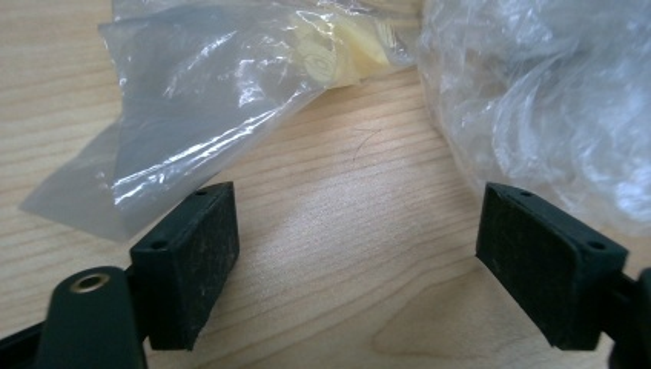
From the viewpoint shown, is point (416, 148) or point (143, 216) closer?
point (143, 216)

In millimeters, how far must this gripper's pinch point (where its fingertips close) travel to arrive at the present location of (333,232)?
11

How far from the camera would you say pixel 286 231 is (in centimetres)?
11.0

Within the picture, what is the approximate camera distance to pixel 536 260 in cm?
7.2

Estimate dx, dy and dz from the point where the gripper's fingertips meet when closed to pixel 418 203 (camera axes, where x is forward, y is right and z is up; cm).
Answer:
(0.4, 2.3, 0.1)

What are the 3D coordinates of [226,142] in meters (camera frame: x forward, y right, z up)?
(0.089, -0.027, 0.011)

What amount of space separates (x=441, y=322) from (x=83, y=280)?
0.306ft

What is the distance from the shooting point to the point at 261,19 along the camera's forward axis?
0.105 meters

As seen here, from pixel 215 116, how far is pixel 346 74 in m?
0.044

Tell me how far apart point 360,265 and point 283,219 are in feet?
0.097

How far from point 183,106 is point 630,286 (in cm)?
11.3

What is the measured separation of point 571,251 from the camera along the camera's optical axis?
63 mm

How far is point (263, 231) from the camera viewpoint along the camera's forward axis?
11.0cm

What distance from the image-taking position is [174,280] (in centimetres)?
6.3

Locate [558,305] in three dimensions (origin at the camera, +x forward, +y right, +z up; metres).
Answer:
(0.067, 0.047, -0.024)

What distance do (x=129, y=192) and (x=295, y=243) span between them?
0.164ft

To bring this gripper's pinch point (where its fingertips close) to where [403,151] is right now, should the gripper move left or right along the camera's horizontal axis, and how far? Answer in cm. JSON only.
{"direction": "right", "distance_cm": 2.0}

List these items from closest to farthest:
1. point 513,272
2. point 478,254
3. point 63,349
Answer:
point 63,349
point 513,272
point 478,254

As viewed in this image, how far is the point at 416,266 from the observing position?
0.108 meters

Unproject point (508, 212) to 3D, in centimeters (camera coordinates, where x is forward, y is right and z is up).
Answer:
(8.0, 4.4, -0.7)

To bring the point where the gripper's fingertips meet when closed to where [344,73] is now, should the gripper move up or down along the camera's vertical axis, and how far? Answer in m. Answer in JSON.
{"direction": "up", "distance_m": 0.044}

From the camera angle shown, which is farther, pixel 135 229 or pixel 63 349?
pixel 135 229

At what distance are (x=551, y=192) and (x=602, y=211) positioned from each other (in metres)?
0.012

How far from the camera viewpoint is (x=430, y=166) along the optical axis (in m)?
0.124

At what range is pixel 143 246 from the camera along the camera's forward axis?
0.062 metres

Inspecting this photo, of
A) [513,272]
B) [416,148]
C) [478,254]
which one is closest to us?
[513,272]
